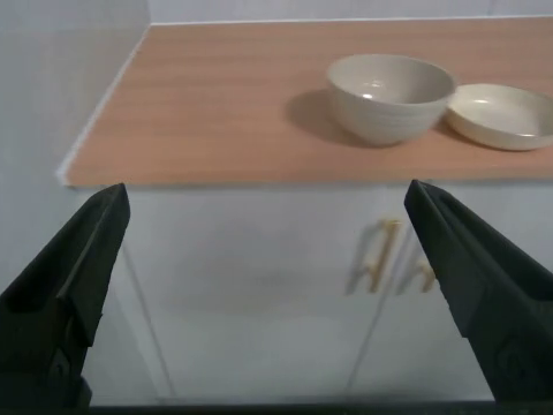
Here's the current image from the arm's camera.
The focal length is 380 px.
Taking depth into account, what's the distance between point 172,291 and point 85,31? A rough figure will do. Estimated: 39 centimeters.
Taking depth into account, what's the distance between point 505,155 and point 139,28? A rough figure will do. Estimated: 63 centimeters.
Taking depth into account, what's the distance between point 229,336 and point 542,144? A rough figure will do. Estimated: 56 centimeters.
Quick one: point 542,144 or point 172,291, which is farther out from the camera? Point 172,291, by depth.
